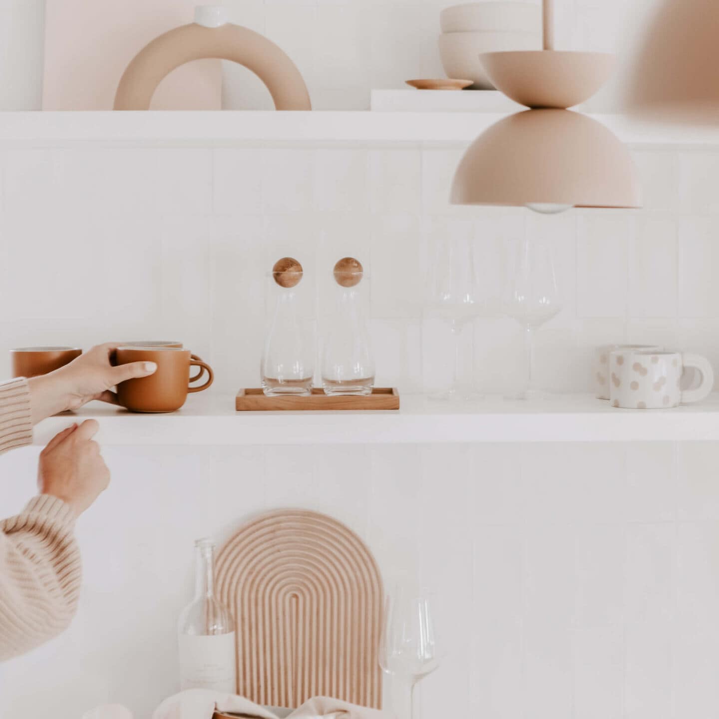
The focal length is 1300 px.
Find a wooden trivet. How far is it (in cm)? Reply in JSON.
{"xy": [302, 609], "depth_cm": 184.2}
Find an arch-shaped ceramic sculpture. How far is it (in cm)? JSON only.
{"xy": [216, 49], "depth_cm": 166.3}
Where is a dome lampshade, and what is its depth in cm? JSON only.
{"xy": [547, 164], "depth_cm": 120.3}
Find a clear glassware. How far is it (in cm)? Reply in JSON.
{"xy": [454, 295], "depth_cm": 174.2}
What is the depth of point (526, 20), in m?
1.66
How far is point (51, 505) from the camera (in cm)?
151.5
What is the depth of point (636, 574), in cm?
186.0
